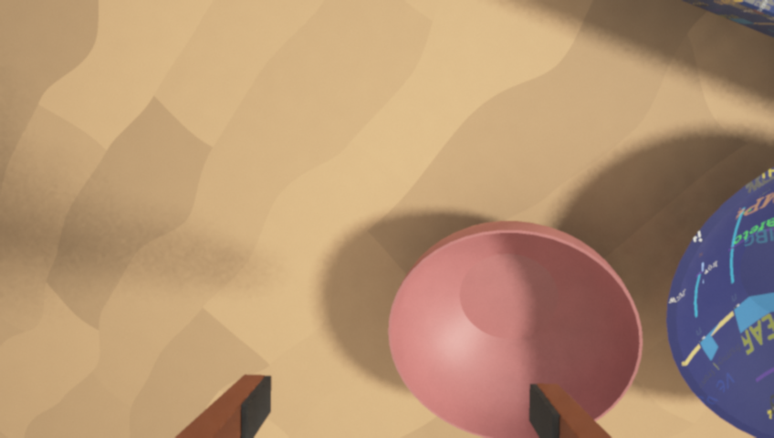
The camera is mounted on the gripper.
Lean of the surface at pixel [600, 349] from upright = 38°
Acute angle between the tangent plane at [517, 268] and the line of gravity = 90°
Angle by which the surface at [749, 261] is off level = 0°
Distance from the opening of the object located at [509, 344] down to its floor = 3.9cm
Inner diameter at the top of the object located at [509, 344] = 9.8cm
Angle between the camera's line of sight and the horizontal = 66°
